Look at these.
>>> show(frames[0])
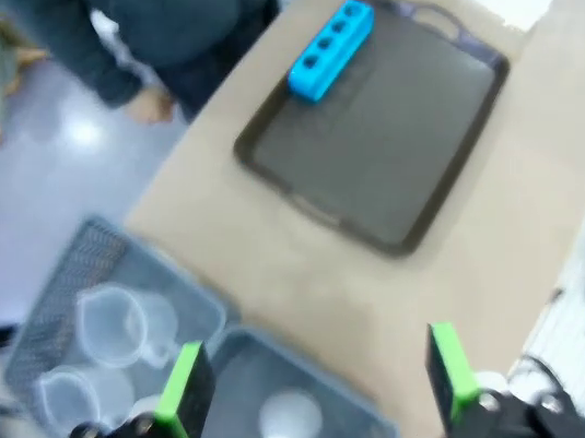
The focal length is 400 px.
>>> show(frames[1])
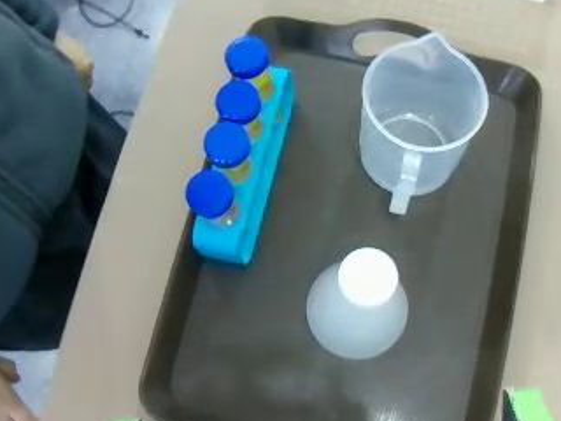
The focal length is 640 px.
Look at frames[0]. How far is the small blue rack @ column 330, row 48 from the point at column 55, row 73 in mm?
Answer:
1877 mm.
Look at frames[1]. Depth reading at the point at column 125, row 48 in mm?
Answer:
1706 mm.
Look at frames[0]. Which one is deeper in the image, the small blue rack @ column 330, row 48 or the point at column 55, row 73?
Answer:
The point at column 55, row 73.
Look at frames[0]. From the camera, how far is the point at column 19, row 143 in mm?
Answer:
1690 mm.
